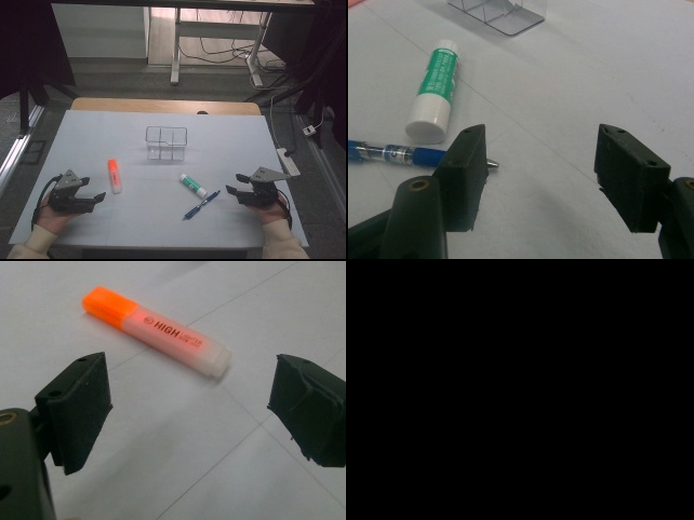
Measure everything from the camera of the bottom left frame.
I'm curious how wide the orange highlighter @ (156, 330) is.
Answer: Approximately 23mm.
how big is the orange highlighter @ (156, 330) lengthwise
Answer: Approximately 121mm.
